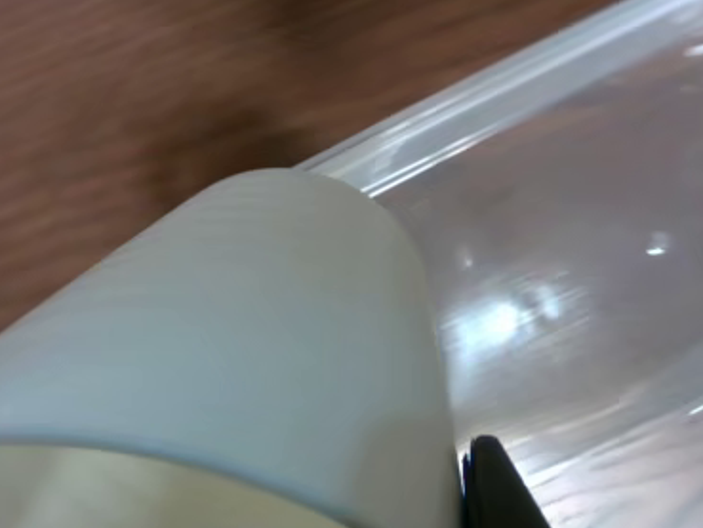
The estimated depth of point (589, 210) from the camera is 26.9 centimeters.
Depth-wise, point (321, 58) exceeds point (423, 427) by 18.7 centimeters.
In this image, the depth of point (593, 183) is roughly 26.7 centimeters.
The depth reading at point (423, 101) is 27.4 centimeters.
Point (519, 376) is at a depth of 28.6 centimeters.
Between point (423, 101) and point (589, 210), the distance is 9.0 centimeters.
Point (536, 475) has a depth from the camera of 29.1 centimeters.
